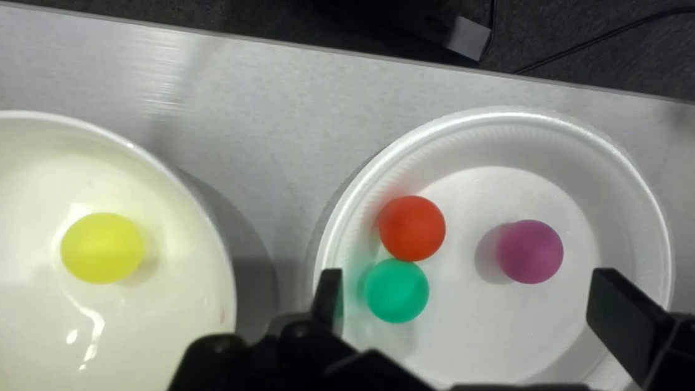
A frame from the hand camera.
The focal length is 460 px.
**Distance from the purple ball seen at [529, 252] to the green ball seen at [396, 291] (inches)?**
Approximately 3.3 inches.

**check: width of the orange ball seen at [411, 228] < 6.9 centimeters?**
Yep.

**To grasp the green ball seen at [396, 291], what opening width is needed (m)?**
Approximately 0.043 meters.

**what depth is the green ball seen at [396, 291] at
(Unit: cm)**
Approximately 27.7 centimeters.

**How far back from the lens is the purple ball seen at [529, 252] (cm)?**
Approximately 27.7 centimeters.

